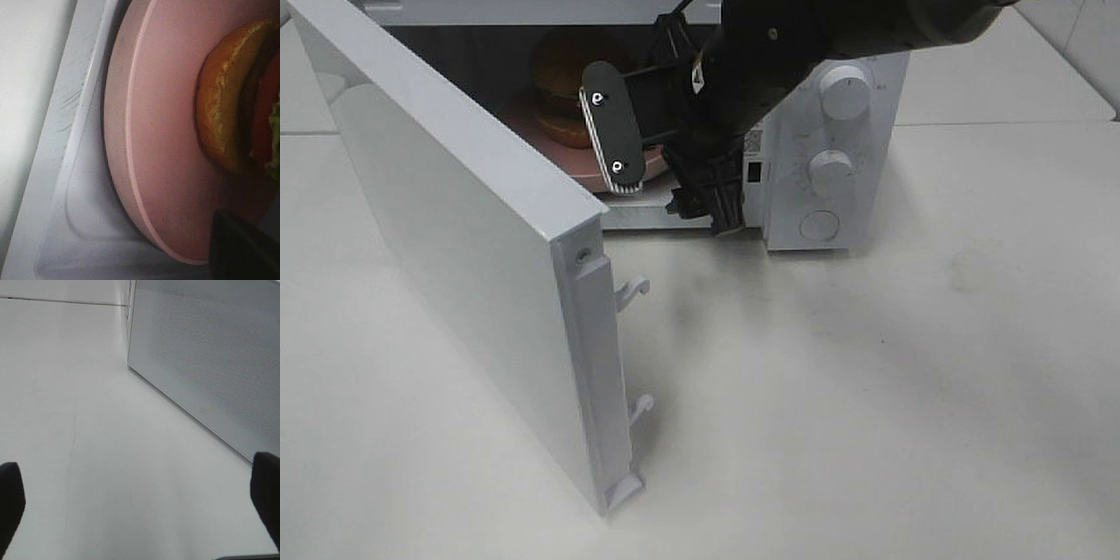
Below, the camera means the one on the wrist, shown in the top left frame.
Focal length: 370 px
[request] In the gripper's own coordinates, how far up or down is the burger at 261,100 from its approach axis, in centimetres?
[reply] 0.9 centimetres up.
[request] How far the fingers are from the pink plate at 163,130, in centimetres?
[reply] Around 14.3 centimetres.
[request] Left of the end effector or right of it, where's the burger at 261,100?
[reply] Right.
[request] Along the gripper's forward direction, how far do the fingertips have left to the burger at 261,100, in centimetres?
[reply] Around 12.9 centimetres.
